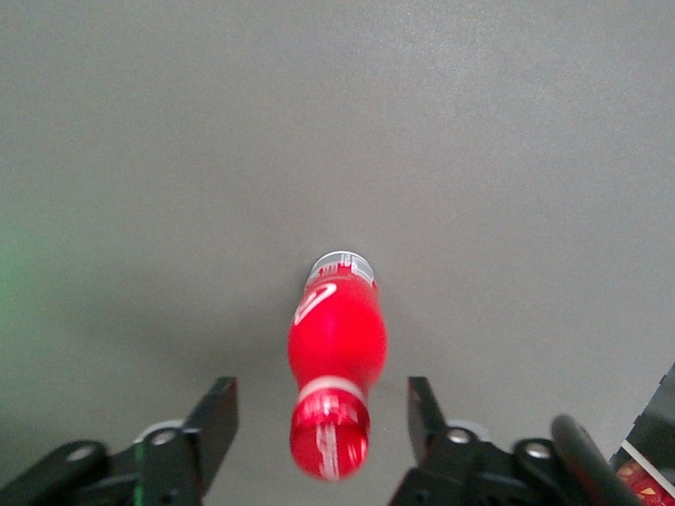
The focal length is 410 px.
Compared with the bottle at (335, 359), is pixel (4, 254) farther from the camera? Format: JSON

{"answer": true}

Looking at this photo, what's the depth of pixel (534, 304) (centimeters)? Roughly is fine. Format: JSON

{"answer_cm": 33}

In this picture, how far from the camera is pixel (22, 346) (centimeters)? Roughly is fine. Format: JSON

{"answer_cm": 33}

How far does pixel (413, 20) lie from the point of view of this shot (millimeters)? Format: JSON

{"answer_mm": 284}

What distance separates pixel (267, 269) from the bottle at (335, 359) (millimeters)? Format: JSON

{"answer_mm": 170}

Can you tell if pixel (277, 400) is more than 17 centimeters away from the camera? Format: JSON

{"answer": true}

